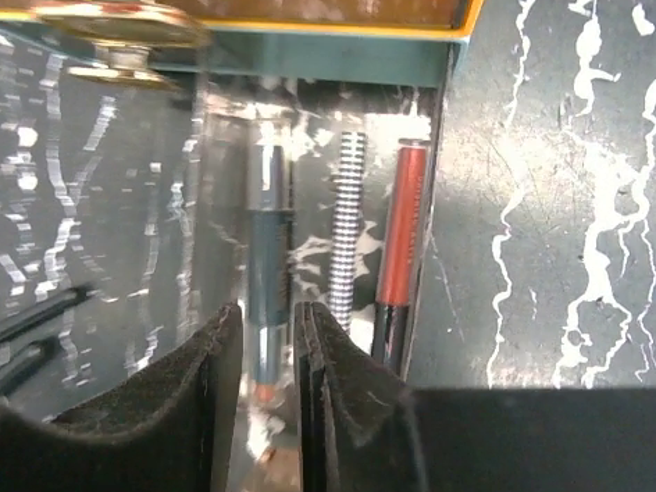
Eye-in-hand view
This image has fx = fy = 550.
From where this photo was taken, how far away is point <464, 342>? 23.4 cm.
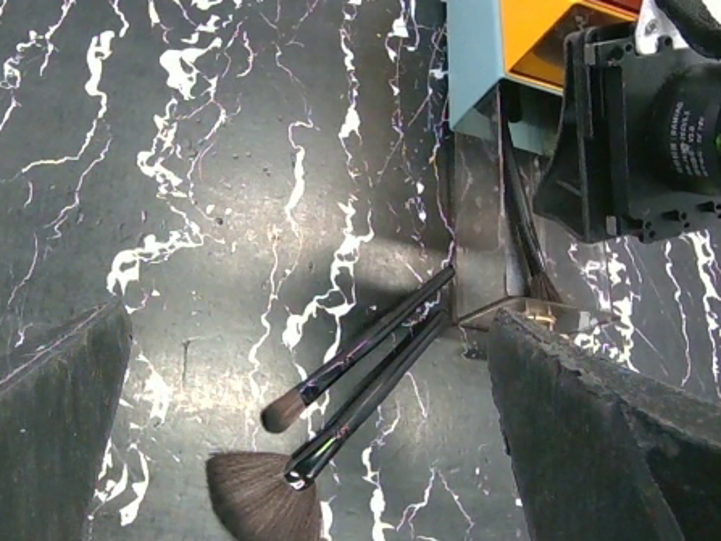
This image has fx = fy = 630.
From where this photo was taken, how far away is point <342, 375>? 38.9 cm.
